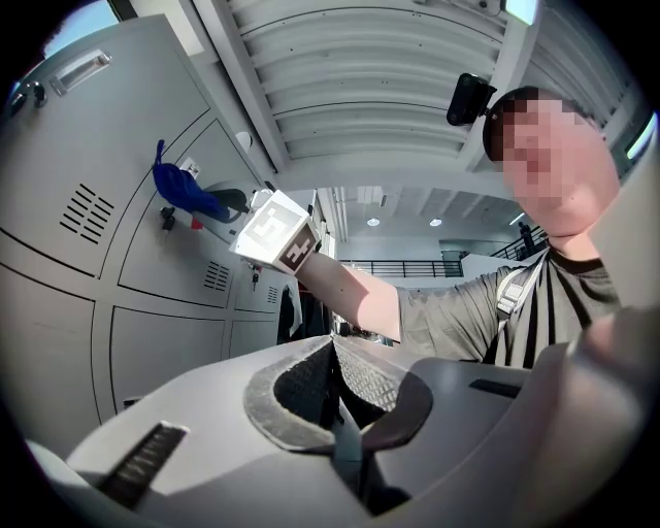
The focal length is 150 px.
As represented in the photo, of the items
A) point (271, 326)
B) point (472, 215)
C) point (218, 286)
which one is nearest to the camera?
point (218, 286)

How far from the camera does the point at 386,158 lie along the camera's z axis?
4.127 ft

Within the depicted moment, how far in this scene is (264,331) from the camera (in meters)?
0.523

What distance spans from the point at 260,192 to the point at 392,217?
19.864 feet

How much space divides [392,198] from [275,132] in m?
4.388

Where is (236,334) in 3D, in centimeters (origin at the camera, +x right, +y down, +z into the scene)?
(-26.5, 20.5, 38.0)

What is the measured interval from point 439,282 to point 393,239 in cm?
264.1

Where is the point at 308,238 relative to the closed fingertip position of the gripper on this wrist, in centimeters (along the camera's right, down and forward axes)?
(-3.4, -8.2, 7.6)

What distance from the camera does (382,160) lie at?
125.9 centimetres

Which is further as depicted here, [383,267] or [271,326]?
[383,267]

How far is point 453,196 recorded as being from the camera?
4020mm

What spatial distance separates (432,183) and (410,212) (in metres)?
4.511

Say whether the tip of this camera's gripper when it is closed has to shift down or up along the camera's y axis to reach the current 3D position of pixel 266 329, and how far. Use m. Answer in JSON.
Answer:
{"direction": "down", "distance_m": 0.200}

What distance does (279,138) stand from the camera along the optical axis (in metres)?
1.169

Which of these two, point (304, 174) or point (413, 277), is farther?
point (413, 277)

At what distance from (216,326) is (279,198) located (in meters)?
0.346

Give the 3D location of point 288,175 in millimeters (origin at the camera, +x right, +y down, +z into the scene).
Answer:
(-414, -857, 1393)

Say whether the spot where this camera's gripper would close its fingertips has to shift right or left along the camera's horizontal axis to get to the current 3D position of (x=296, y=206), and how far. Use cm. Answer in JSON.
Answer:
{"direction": "left", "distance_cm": 4.5}

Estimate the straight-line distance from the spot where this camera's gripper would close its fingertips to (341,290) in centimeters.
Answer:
15.0

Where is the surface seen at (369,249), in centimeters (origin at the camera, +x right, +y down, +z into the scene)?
(166.1, -57.1, 644.0)

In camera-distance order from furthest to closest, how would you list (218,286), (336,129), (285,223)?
1. (336,129)
2. (218,286)
3. (285,223)

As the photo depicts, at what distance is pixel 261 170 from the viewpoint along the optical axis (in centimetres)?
116.5

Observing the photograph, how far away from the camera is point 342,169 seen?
51.09 inches

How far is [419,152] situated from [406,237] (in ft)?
18.487

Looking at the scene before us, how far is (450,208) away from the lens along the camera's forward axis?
4.628 m

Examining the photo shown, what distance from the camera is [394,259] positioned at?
618.7 cm
